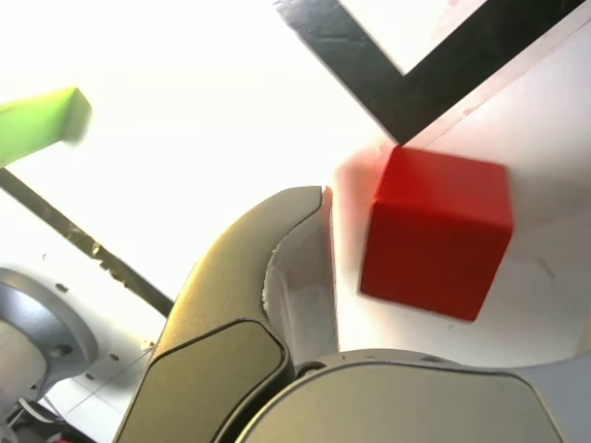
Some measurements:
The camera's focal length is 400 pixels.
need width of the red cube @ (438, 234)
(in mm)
39 millimetres
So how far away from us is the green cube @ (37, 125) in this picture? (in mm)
173 millimetres
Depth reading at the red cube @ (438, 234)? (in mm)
115 millimetres
